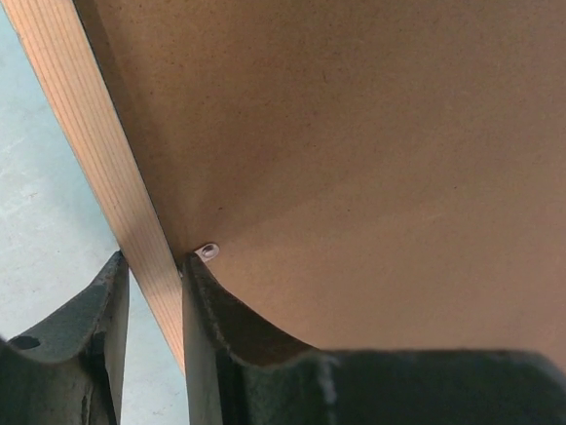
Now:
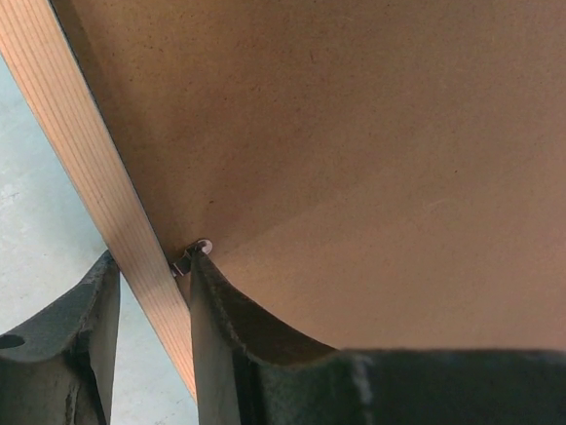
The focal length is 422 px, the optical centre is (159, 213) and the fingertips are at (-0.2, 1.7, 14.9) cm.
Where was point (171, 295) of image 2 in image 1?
[177, 294]
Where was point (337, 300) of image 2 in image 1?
[335, 307]
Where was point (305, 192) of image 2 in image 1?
[310, 202]
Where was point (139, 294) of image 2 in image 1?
[147, 293]
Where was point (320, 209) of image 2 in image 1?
[325, 221]
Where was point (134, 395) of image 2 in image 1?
[135, 386]
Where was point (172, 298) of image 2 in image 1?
[178, 297]
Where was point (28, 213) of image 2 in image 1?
[45, 212]
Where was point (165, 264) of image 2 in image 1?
[173, 265]
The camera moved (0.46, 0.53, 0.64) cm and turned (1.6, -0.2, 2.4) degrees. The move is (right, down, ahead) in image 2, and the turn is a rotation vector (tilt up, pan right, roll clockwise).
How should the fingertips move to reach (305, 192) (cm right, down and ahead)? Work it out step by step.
Match in image 1: (310, 202)
Lens distortion: small
With the camera's turn undone = (310, 202) rotated by (-1.6, 0.2, -2.4) degrees = (311, 207)
Disparity in y = 207 - 192 = 15 px
Pixels from centre = 207 - 213 = -6 px
Depth = (focal length · move down - pixels from centre · move ahead) / disparity = (422 · 0.53 - (-6) · 0.64) / 15 = (223.66 - (-3.84)) / 15 = 227.5 / 15 = 15.2 cm
Right of the camera = (x - centre x) · depth / focal length = (305 - 159) · 15.2 / 422 = 5.3 cm
Down from the camera = (y - centre y) · depth / focal length = (192 - 213) · 15.2 / 422 = -0.8 cm
Offset = (right, down, depth) - fingertips = (5.3, -0.8, 15.2) - (-0.2, 1.7, 14.9) = (5.5, -2.5, 0.3) cm
Is that point where the fingertips would close? no
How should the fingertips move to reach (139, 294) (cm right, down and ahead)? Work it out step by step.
Match in image 1: (147, 293)
Lens distortion: small
With the camera's turn undone = (147, 293) rotated by (-1.6, 0.2, -2.4) degrees = (152, 306)
Disparity in x = 152 - 139 = 13 px
Pixels from centre = 152 - 159 = -7 px
Depth = (focal length · move right - pixels from centre · move ahead) / disparity = (422 · 0.46 - (-7) · 0.64) / 13 = (194.12 - (-4.48)) / 13 = 198.6 / 13 = 15.3 cm
Right of the camera = (x - centre x) · depth / focal length = (139 - 159) · 15.3 / 422 = -0.7 cm
Down from the camera = (y - centre y) · depth / focal length = (294 - 213) · 15.3 / 422 = 2.9 cm
Offset = (right, down, depth) - fingertips = (-0.7, 2.9, 15.3) - (-0.2, 1.7, 14.9) = (-0.5, 1.2, 0.4) cm
Is that point where the fingertips would close? yes
